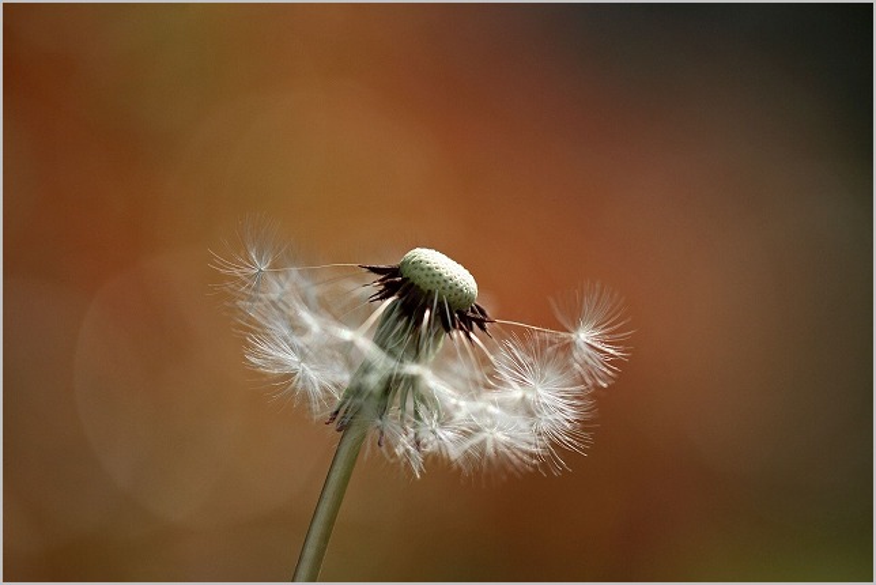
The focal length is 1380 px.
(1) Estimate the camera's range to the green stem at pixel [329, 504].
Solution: 13.0 centimeters.
